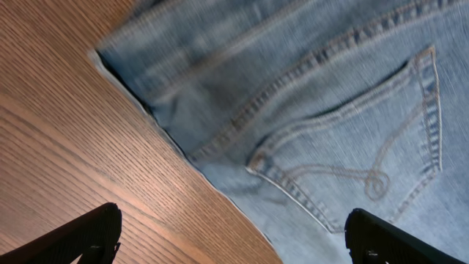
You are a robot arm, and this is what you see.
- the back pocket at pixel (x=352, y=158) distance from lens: 21.3 cm
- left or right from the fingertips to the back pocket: right
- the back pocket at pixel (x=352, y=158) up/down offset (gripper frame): down 4.3 cm
